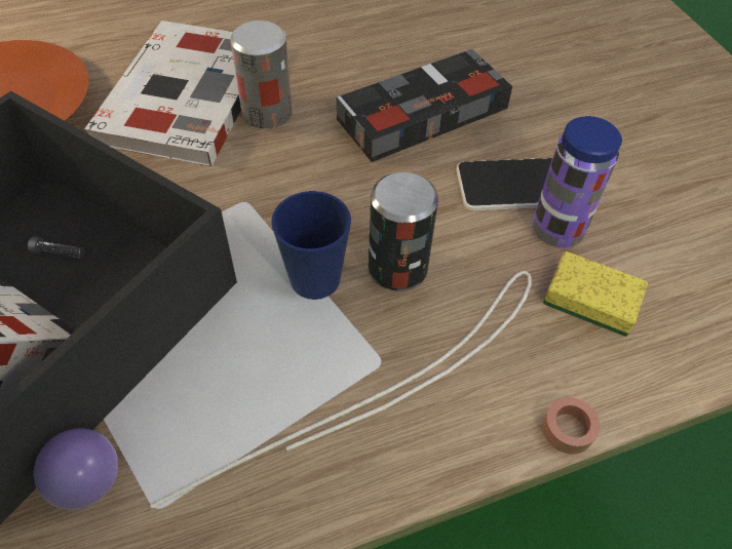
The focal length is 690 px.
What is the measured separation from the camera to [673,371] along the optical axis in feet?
2.294

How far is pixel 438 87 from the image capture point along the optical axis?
89.6 cm

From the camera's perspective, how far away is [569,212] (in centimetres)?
73.8

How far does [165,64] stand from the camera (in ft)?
3.071

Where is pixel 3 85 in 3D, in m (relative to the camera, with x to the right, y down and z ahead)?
(-0.491, -0.256, 0.934)

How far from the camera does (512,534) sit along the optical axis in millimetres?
1188

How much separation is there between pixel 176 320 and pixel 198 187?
0.216 metres

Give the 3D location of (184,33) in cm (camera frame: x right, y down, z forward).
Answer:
(-25.8, -34.2, 97.8)

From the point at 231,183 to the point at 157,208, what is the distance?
5.54 inches

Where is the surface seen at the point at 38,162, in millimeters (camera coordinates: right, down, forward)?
(-388, -133, 818)

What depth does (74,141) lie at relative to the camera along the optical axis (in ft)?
2.370

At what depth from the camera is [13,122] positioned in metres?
0.763

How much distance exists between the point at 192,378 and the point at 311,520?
0.185m

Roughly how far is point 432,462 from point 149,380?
286mm

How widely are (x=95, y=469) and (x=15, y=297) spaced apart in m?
0.207

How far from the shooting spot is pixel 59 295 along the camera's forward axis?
2.412 feet

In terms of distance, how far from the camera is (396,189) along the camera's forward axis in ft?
2.211
